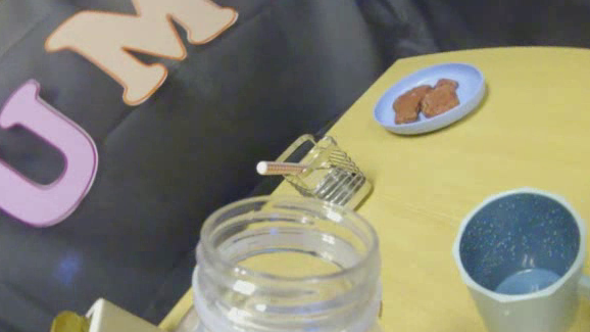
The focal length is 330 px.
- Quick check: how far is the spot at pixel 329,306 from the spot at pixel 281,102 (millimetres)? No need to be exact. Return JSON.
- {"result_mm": 741}
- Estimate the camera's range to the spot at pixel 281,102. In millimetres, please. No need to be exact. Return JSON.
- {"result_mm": 774}
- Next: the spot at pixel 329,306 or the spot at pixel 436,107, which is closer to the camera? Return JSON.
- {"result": "spot at pixel 329,306"}
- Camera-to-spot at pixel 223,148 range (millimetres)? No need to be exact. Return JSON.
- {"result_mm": 728}
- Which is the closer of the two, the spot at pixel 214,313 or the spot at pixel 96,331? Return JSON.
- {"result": "spot at pixel 214,313"}
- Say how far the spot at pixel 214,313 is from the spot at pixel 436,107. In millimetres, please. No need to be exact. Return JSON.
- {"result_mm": 470}
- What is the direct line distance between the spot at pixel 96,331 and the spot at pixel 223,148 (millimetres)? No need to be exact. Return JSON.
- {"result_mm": 509}
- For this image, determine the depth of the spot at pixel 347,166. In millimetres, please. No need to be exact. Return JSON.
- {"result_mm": 421}
